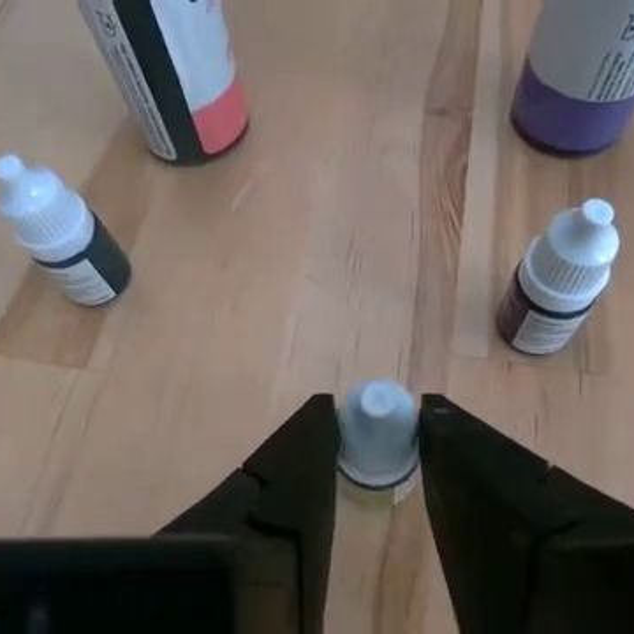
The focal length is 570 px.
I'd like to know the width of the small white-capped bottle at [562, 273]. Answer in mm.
about 17mm

